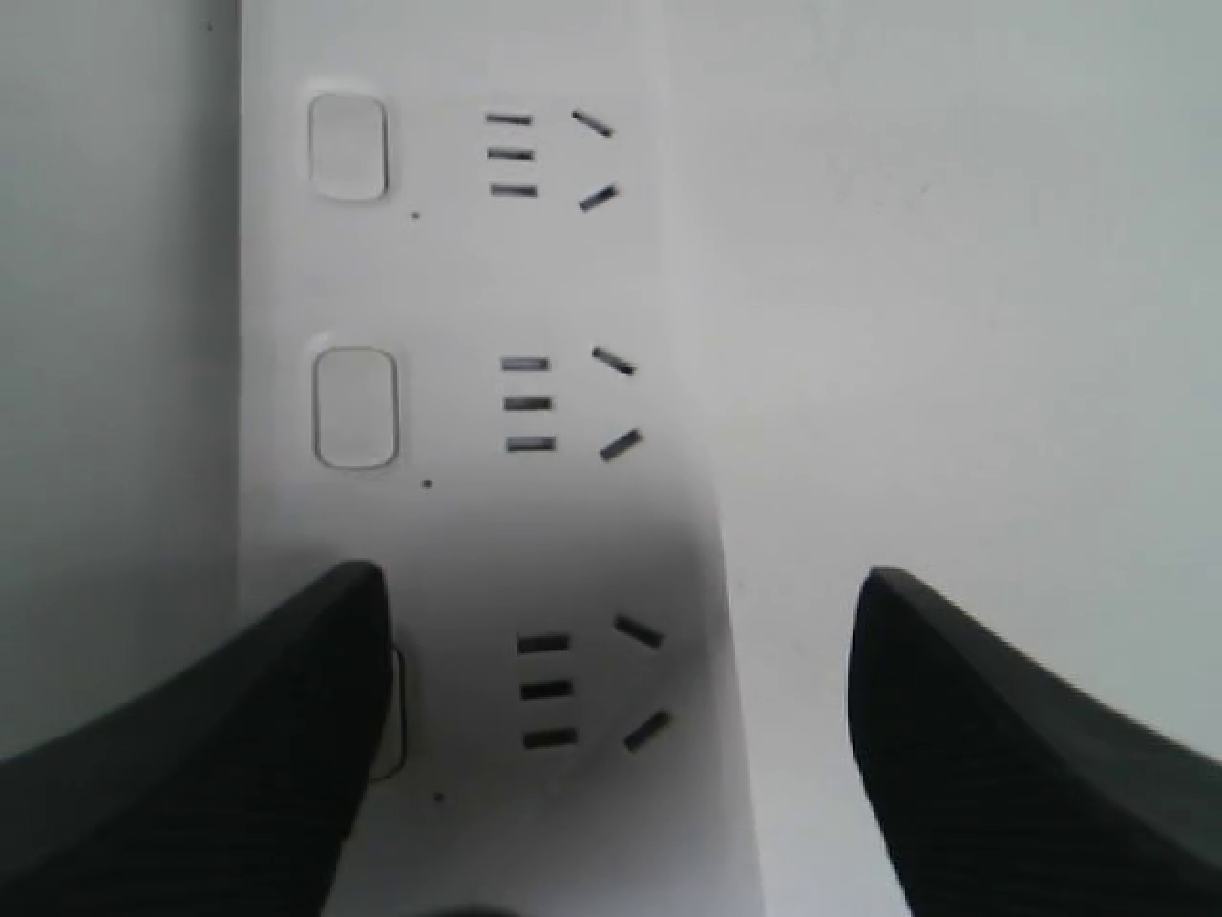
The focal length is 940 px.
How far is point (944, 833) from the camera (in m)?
0.09
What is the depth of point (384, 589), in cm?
10.6
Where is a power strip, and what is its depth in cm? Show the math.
Pixel: (464, 411)
Edge pixels: (243, 490), (691, 435)
Size in the image = sqrt((691 - 243)^2 + (490 - 435)^2) = 451 px
Actual size ≈ 6.5 cm
Depth = focal length * actual size / size in the image = 940 * 6.5 / 451 = 13.5 cm
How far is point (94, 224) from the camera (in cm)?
15.7
